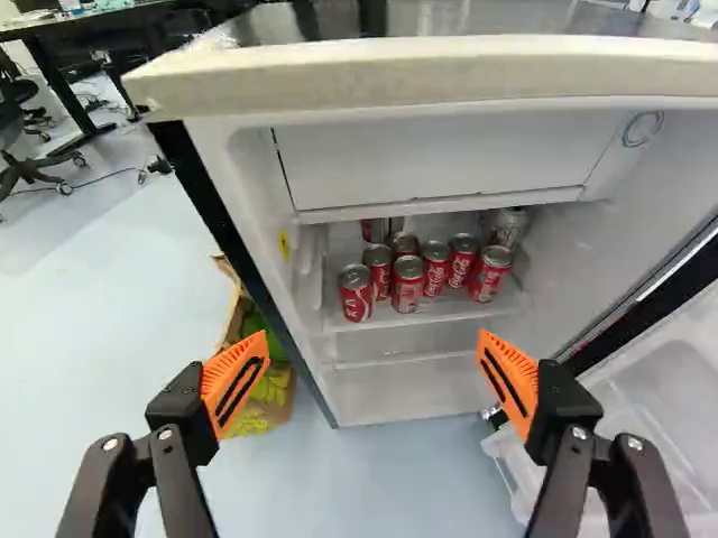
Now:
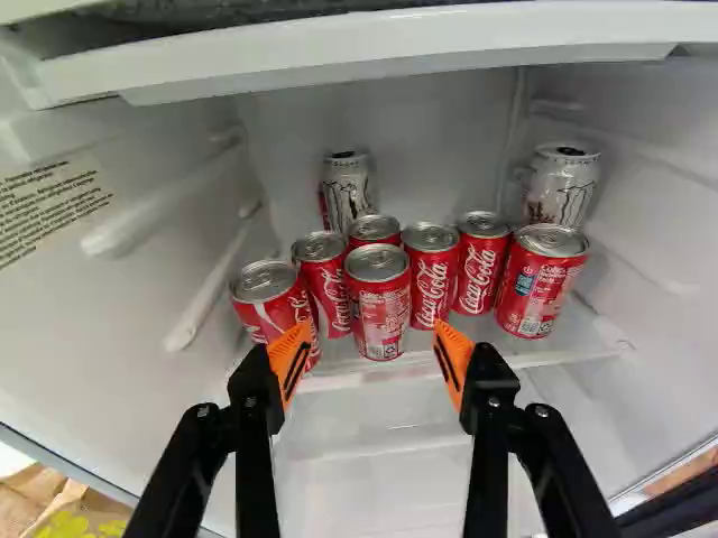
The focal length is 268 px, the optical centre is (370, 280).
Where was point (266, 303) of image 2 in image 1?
[360, 290]
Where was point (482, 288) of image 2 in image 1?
[461, 276]
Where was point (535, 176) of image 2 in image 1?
[495, 217]
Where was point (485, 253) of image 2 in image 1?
[463, 260]
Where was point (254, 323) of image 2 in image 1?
[351, 298]
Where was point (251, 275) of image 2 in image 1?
[348, 273]
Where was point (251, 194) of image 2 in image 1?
hidden
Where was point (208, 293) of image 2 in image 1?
[319, 279]
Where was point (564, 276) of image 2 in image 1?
[500, 276]
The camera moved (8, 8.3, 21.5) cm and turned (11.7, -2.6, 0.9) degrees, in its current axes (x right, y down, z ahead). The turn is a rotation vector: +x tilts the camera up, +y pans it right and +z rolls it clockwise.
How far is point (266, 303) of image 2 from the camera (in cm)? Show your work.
In image 1: (360, 290)
Lens distortion: small
With the camera's turn undone = (360, 290) rotated by (-11.7, 2.6, -0.9) degrees = (373, 346)
Shift in x = 373 - 266 = 107 px
Pixels from centre = 373 - 370 = 3 px
Depth = (focal length * move right - pixels from centre * move ahead) / shift = (268 * 8 - 3 * 21.5) / 107 = (2144 - 64.5) / 107 = 2079.5 / 107 = 19.4 cm
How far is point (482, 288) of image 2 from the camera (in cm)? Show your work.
In image 1: (461, 276)
Lens distortion: small
With the camera's turn undone = (461, 276) rotated by (-11.7, 2.6, -0.9) degrees = (477, 330)
Shift in y = 330 - 288 = 42 px
Pixels from centre = 330 - 280 = 50 px
Depth = (focal length * move down - pixels from centre * move ahead) / shift = (268 * 8.3 - 50 * 21.5) / 42 = (2224.4 - 1075) / 42 = 1149.4 / 42 = 27.4 cm
